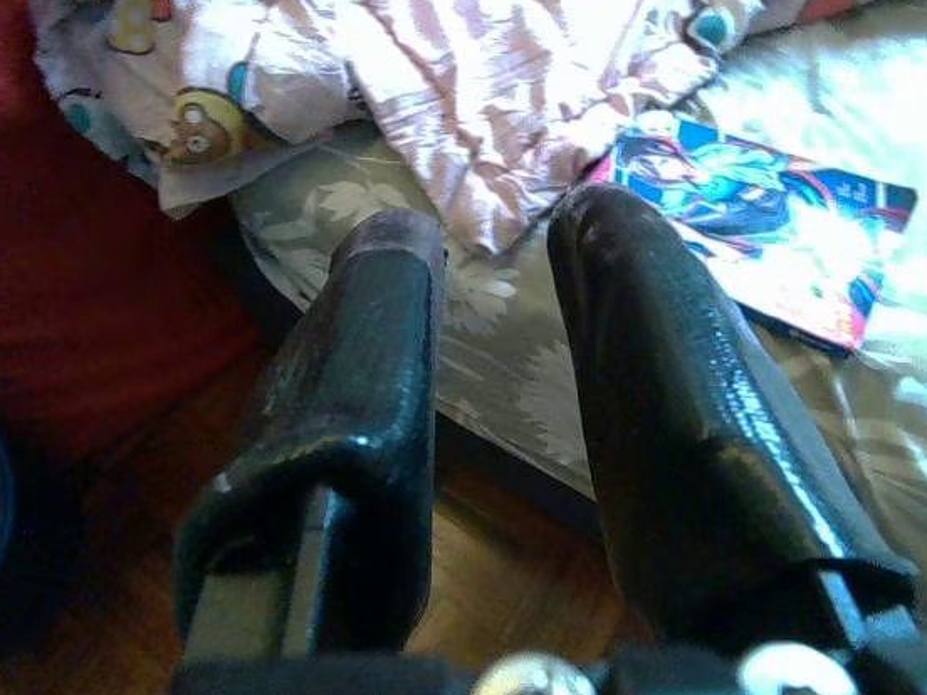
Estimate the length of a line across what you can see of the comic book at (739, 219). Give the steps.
Real size: about 19.5 cm
Endpoints: (598, 165), (882, 274)
Size in pixels = sqrt((882 - 598)^2 + (274 - 165)^2) = 304 px
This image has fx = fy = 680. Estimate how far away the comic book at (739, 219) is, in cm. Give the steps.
Distance = focal length * real size / size in pixels = 680 * 19.5 / 304 = 43.6 cm
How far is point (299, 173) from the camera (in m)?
0.543
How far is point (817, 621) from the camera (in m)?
0.064
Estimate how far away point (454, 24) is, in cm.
54.1
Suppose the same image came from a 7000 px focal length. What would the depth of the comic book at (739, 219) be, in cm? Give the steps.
Distance = focal length * real size / size in pixels = 7000 * 19.5 / 304 = 449.0 cm
